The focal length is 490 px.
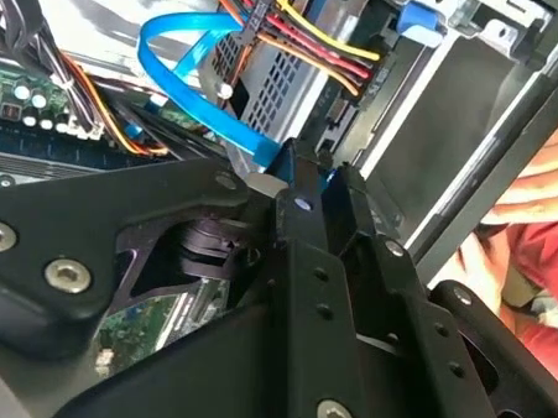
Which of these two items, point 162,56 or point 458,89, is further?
point 162,56

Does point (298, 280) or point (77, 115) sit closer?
point (298, 280)

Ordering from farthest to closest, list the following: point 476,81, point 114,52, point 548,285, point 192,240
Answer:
point 548,285 > point 114,52 > point 476,81 > point 192,240

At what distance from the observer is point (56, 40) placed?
292mm

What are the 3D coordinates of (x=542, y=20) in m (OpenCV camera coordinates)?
(0.098, -0.070, 0.180)

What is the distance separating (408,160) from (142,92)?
0.151 metres

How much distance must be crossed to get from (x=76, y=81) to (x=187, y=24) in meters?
0.083

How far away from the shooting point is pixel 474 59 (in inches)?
9.52

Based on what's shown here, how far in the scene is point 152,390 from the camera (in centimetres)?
6.3

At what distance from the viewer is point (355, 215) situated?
0.436ft

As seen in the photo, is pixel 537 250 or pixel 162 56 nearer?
pixel 162 56

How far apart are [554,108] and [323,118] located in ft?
0.318

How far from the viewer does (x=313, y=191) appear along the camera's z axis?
5.11 inches

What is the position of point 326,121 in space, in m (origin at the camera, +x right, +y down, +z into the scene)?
(0.019, -0.036, 0.200)

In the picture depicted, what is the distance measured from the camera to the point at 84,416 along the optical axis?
0.057 m

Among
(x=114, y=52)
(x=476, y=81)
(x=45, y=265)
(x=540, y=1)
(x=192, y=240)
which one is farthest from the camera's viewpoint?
(x=114, y=52)

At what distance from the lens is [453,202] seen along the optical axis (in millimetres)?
231

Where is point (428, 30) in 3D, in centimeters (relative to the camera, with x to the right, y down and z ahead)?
(5.3, -6.3, 17.2)

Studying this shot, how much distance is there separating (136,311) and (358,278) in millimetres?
333

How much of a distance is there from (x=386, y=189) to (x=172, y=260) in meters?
0.204

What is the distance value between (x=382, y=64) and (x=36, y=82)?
8.34 inches

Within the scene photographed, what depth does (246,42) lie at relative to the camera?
17.3cm

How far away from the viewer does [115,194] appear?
89 mm
